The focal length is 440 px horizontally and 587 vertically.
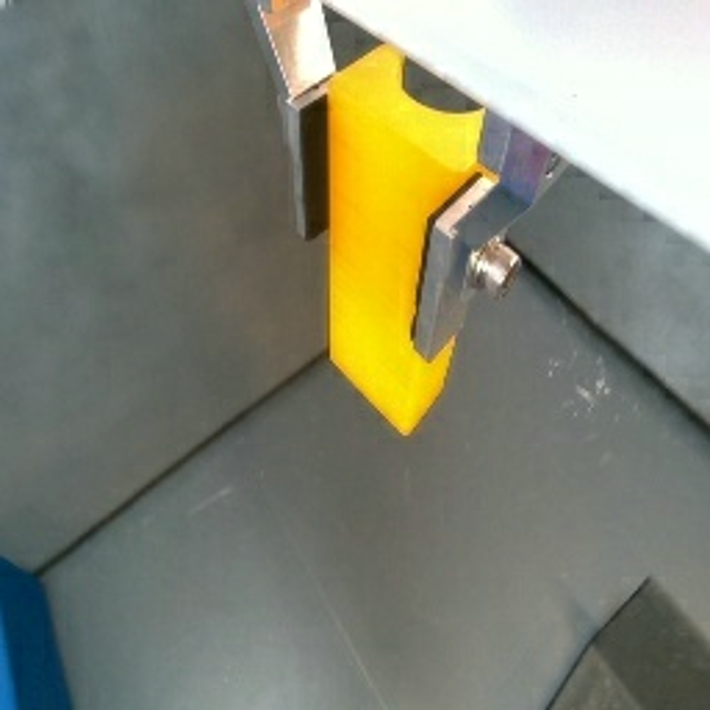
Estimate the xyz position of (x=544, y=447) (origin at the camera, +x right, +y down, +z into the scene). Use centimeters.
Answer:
(13.3, 4.5, 28.9)

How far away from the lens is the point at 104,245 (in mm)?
247

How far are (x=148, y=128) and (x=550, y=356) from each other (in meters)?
0.296

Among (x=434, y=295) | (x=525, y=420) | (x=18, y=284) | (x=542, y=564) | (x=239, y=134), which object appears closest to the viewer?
(x=434, y=295)

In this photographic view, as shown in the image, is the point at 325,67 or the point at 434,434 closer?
the point at 325,67

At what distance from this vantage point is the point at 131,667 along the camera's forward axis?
9.02 inches

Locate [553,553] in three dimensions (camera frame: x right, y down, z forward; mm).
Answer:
(123, 88, 257)

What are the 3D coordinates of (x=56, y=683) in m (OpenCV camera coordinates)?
(-0.145, 0.123, 0.216)

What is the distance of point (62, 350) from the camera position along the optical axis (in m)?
0.242

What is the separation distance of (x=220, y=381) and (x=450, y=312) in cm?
19.0

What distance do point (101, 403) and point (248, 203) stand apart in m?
0.128

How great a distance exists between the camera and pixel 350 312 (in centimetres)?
18.0

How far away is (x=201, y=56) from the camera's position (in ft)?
0.865

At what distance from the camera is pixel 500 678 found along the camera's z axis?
228 mm

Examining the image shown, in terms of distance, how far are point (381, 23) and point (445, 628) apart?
0.229 meters

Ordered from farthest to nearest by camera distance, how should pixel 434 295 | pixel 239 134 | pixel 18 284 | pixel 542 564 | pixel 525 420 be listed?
pixel 525 420
pixel 239 134
pixel 542 564
pixel 18 284
pixel 434 295

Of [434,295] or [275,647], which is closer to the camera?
[434,295]

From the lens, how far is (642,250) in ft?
1.024

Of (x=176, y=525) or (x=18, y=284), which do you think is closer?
(x=18, y=284)

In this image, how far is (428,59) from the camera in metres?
0.083

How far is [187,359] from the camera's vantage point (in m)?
0.273

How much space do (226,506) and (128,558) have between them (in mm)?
59

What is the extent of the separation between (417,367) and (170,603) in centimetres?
17.8
